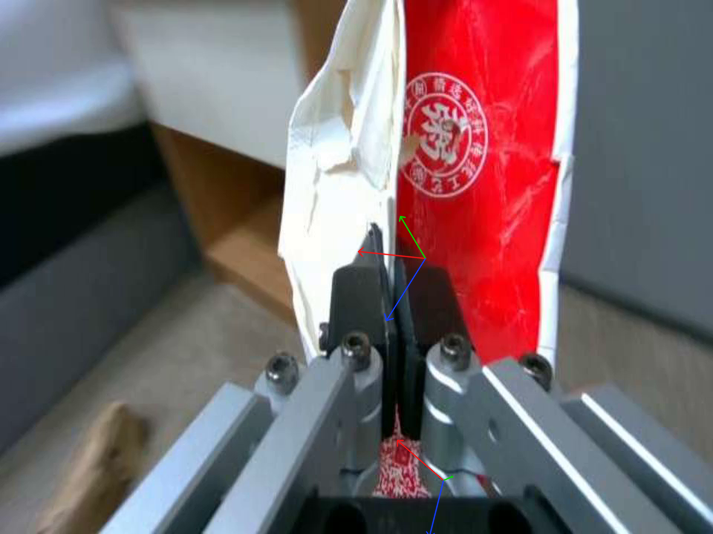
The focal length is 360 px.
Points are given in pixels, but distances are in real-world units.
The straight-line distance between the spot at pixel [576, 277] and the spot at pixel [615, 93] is 22.3 centimeters.
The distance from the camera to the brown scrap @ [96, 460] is 48.8 centimeters.
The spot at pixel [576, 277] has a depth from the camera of 57.2 centimeters.
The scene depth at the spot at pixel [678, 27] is 37.4 centimeters.
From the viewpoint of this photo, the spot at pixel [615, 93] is 43.3 centimeters away.
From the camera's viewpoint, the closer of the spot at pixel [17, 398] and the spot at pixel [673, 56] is the spot at pixel [673, 56].
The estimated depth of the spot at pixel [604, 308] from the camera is 54.7 centimeters.
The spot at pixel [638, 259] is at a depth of 49.9 centimeters.
